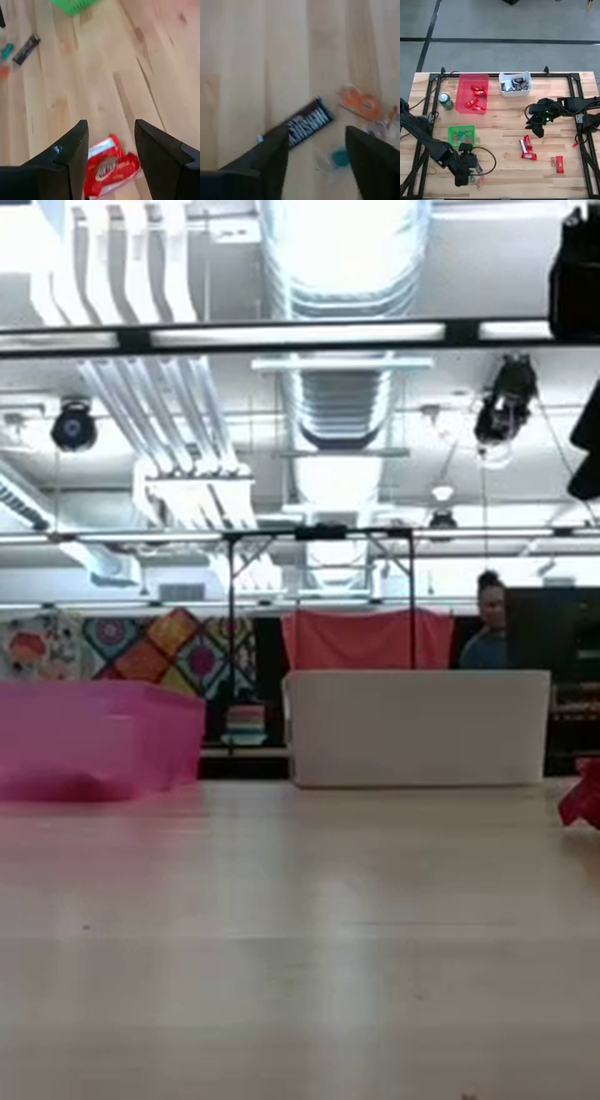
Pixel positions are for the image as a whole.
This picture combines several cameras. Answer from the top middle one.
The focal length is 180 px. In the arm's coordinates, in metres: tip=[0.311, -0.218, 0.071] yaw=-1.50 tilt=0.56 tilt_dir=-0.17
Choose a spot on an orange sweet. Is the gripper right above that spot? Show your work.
Orange sweet: at (360, 103)
Spot straight below the gripper: (303, 134)
Offset right in the picture ≈ 0.061 m
Offset up in the picture ≈ 0.033 m
Picture right, in the arm's axes = (cos(yaw), sin(yaw)) = (cos(-1.50), sin(-1.50)) = (0.071, -0.997)
Picture up, in the arm's axes = (-sin(yaw), cos(yaw)) = (0.997, 0.071)
Move = offset right * picture right + offset up * picture up = 0.061 * (0.071, -0.997) + 0.033 * (0.997, 0.071) = (0.037, -0.058) m
Target = tip + move = (0.311, -0.218) + (0.037, -0.058) = (0.348, -0.276) m
Length of the move = sqrt(0.037^2 + (-0.058)^2) = 0.069 m
Lined up (within 0.02 m)? 0.069 >= 0.02, so no
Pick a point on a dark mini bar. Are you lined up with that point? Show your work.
Dark mini bar: at (310, 122)
Spot straight below the gripper: (303, 134)
Offset right in the picture ≈ 0.007 m
Offset up in the picture ≈ 0.012 m
Picture right, in the arm's axes = (cos(yaw), sin(yaw)) = (cos(-1.50), sin(-1.50)) = (0.071, -0.997)
Picture up, in the arm's axes = (-sin(yaw), cos(yaw)) = (0.997, 0.071)
Move = offset right * picture right + offset up * picture up = 0.007 * (0.071, -0.997) + 0.012 * (0.997, 0.071) = (0.012, -0.006) m
Target = tip + move = (0.311, -0.218) + (0.012, -0.006) = (0.323, -0.224) m
Length of the move = sqrt(0.012^2 + (-0.006)^2) = 0.013 m
Lined up (within 0.02 m)? 0.013 < 0.02, so yes
